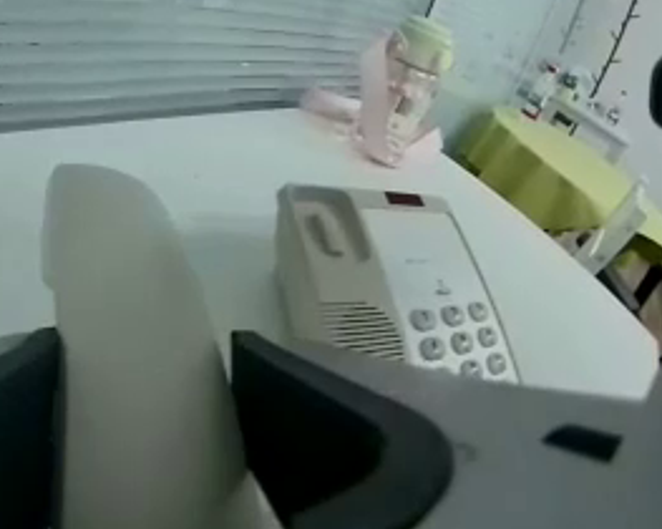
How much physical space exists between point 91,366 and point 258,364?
0.039 m

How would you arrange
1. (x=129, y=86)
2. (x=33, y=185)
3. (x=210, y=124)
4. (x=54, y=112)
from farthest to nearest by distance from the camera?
1. (x=210, y=124)
2. (x=129, y=86)
3. (x=54, y=112)
4. (x=33, y=185)

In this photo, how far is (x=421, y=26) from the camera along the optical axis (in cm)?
43.7

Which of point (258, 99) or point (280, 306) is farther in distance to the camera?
point (258, 99)

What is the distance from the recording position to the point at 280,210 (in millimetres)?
273

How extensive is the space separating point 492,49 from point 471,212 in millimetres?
843

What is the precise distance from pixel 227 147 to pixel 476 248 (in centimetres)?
31.6

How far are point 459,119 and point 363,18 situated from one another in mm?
772

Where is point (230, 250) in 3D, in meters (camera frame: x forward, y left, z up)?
(0.303, 0.078, 0.009)

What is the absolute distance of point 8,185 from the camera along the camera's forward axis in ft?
0.731

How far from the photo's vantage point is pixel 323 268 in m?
0.250

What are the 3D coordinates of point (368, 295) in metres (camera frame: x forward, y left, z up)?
(0.256, -0.023, -0.019)

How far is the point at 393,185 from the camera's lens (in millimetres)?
513

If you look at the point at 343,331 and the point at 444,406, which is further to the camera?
the point at 343,331

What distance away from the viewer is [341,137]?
0.546m

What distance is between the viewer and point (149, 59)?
35.3 cm

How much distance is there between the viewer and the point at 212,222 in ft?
1.030

